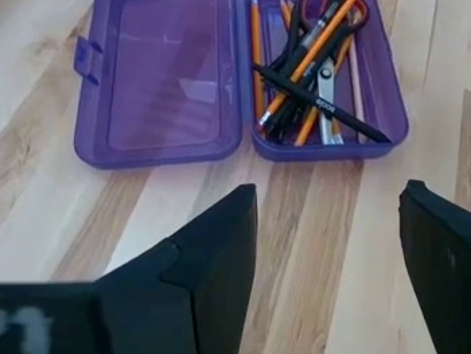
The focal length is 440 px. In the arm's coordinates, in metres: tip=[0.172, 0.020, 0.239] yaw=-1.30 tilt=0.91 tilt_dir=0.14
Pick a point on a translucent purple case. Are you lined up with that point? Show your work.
Translucent purple case: at (162, 58)
Going straight down, the gripper lands at: (252, 329)
Gap right in the picture ≈ -0.099 m
Gap up in the picture ≈ 0.237 m
Picture right, in the arm's axes = (cos(yaw), sin(yaw)) = (cos(-1.30), sin(-1.30)) = (0.267, -0.964)
Picture up, in the arm's axes = (-sin(yaw), cos(yaw)) = (0.964, 0.267)
Move = gap right × picture right + gap up × picture up = -0.099 × (0.267, -0.964) + 0.237 × (0.964, 0.267) = (0.202, 0.159) m
Target = tip + move = (0.172, 0.020) + (0.202, 0.159) = (0.374, 0.179) m
Length of the move = √(0.202² + 0.159²) = 0.257 m
Lined up (within 0.02 m)? 0.257 ≥ 0.02, so no
